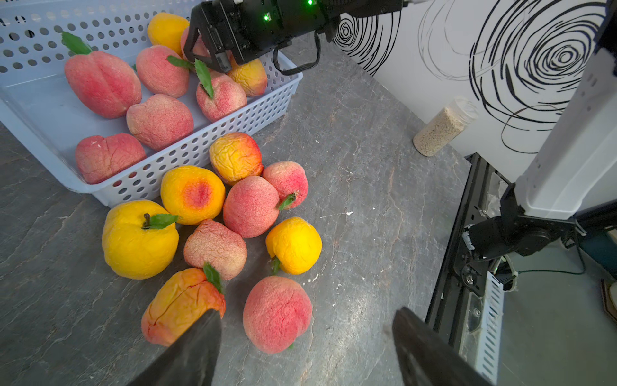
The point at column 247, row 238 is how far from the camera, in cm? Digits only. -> 30.3
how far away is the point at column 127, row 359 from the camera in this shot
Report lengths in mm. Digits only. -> 211
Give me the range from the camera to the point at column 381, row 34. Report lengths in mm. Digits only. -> 614
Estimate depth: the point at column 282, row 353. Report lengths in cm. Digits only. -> 25.7
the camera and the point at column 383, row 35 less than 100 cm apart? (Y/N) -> Y
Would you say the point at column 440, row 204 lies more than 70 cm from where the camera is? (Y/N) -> N
